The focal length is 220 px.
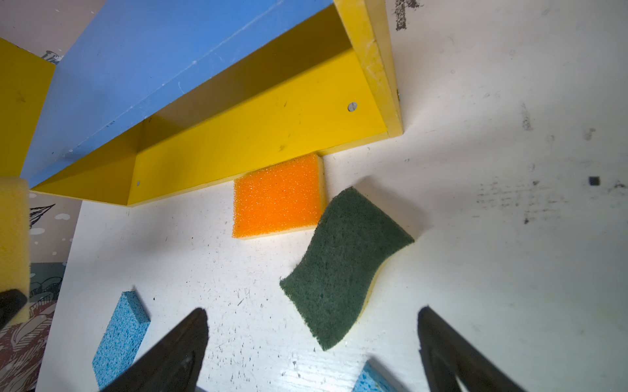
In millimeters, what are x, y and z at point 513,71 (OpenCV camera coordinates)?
(157, -89, 172)

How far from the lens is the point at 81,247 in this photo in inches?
20.67

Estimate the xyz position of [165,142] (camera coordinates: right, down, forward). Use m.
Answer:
(-0.268, -0.088, 0.401)

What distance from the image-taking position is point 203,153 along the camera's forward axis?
335 mm

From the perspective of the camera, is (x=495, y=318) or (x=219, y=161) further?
(x=219, y=161)

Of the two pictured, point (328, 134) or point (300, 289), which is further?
point (328, 134)

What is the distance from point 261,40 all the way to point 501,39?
0.20 meters

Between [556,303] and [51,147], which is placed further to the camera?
[51,147]

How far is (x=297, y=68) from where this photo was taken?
0.893 feet

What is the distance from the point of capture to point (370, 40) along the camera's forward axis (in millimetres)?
114

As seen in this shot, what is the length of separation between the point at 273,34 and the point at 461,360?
14.5 cm

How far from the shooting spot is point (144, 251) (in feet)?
1.25

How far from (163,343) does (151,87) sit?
0.15m

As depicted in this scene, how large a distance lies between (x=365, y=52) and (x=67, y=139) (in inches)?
12.07

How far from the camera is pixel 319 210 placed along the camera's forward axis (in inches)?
8.37

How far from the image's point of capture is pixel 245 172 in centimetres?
28.3

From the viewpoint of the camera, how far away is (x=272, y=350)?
22.3 centimetres

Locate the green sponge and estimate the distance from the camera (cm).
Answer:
(342, 264), 18.2 cm
